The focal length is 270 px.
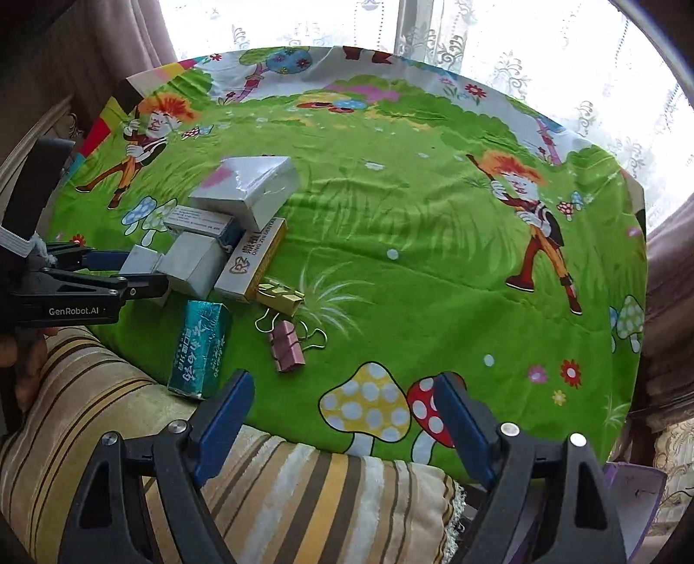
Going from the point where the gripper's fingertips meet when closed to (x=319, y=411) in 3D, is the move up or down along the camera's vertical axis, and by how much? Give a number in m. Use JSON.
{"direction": "down", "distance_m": 0.041}

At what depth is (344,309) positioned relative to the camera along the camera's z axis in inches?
8.09

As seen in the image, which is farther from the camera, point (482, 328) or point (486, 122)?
point (486, 122)

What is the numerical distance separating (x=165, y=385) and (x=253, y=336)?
0.090m

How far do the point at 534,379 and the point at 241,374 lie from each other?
0.746 ft

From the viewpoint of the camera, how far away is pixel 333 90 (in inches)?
15.08

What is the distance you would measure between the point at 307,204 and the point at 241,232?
7.1cm

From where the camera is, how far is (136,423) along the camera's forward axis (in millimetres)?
119

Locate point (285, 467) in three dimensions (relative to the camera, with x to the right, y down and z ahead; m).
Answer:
(-0.033, 0.097, 0.132)

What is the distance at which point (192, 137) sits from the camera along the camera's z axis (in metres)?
0.320

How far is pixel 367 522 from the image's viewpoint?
0.350ft

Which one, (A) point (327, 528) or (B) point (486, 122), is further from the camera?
(B) point (486, 122)

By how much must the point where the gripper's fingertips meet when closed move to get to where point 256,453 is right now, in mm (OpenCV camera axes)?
(-52, 56, 8)

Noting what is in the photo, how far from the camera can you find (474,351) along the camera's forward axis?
0.192 metres

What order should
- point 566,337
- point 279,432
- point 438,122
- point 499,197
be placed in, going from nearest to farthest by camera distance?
point 279,432 < point 566,337 < point 499,197 < point 438,122

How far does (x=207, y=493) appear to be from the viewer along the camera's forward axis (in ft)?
0.320

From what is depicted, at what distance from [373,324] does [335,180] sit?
0.161 m

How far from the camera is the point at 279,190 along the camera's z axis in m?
0.208

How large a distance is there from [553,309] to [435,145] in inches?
10.16

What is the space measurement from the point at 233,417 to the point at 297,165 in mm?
275

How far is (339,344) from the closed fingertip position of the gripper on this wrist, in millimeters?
65

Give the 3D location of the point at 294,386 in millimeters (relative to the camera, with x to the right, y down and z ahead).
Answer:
(-33, 61, 181)

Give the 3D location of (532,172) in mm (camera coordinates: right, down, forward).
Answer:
(300, -201, 305)

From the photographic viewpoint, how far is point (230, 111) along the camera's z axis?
35.3cm

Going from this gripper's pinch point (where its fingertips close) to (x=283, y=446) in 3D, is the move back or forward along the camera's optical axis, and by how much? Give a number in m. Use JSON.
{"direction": "forward", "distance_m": 0.023}

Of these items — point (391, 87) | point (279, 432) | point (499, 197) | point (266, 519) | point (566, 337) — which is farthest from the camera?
point (391, 87)

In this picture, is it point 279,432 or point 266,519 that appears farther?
point 279,432
